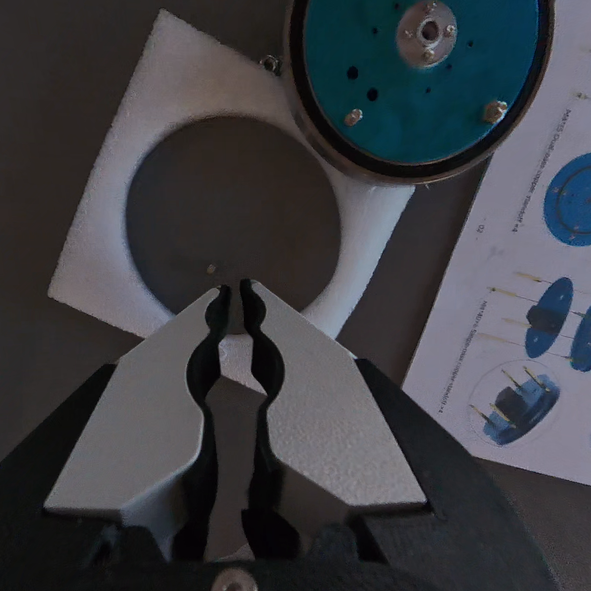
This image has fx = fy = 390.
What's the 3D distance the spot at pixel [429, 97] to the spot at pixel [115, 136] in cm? approximately 11.6 cm
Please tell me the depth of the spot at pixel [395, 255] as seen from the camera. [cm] approximately 18.6 cm
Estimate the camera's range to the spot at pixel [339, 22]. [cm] approximately 14.2 cm
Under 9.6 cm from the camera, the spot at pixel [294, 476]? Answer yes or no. yes
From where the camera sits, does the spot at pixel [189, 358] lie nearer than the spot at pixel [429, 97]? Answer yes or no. yes
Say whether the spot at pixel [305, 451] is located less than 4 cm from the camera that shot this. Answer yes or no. no
